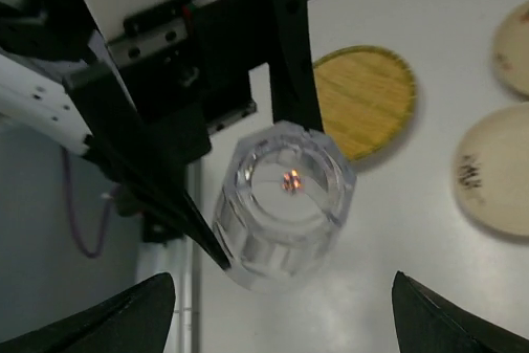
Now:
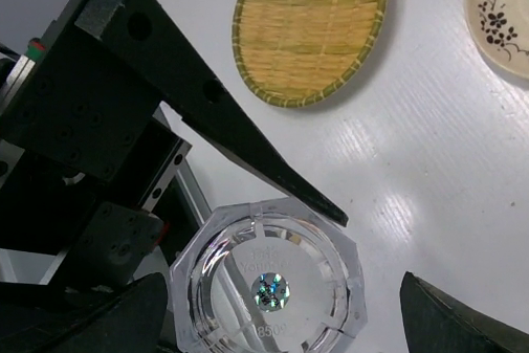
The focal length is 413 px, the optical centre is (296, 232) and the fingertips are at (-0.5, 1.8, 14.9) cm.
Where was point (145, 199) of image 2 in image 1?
[211, 125]
